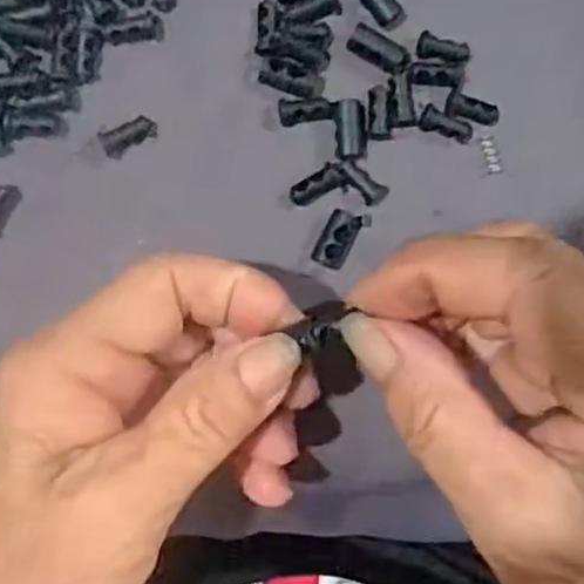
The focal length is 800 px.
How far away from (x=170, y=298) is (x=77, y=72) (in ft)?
0.300

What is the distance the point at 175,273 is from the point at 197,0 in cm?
10.0

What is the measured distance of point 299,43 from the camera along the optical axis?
0.250 metres

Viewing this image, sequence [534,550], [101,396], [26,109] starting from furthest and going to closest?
1. [26,109]
2. [101,396]
3. [534,550]

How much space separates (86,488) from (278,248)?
10.7 cm

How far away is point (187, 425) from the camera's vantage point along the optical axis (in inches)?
7.35

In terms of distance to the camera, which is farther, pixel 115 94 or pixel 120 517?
pixel 115 94

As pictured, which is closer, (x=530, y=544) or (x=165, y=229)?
(x=530, y=544)

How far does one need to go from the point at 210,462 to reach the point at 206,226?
3.66 inches

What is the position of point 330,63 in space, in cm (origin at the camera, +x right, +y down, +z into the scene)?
(1.2, -7.4, 25.8)

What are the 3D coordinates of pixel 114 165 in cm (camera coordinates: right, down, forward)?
(-5.6, -4.0, 25.3)

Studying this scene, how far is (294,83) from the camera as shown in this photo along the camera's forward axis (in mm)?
251

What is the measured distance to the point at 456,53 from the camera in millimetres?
255

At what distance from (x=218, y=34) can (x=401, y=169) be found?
0.073 m

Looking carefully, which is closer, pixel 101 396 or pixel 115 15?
pixel 101 396

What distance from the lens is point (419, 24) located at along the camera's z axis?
0.848 feet

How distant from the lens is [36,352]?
187mm

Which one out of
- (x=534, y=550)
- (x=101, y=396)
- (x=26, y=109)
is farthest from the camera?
(x=26, y=109)

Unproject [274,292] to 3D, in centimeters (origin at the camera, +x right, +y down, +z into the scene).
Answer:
(-0.4, 0.0, 20.8)

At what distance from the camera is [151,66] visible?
0.252 metres

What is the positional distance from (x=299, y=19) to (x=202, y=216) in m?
0.070

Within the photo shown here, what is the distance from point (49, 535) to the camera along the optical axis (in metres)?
0.176

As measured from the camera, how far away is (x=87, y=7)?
246 millimetres
